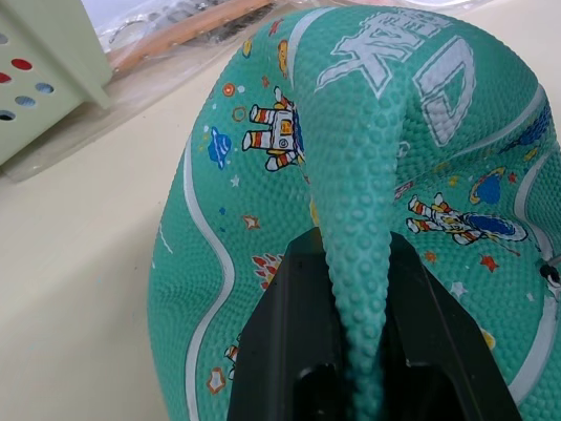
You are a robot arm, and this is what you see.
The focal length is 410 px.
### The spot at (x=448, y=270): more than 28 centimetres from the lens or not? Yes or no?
no

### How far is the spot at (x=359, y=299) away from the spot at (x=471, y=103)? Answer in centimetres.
6.1 centimetres

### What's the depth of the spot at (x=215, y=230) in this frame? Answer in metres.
0.138 metres

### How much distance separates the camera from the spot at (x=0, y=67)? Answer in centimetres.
28.7 centimetres

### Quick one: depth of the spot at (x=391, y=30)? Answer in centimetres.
8.3 centimetres

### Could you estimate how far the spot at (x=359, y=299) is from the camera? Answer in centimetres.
6.1 centimetres

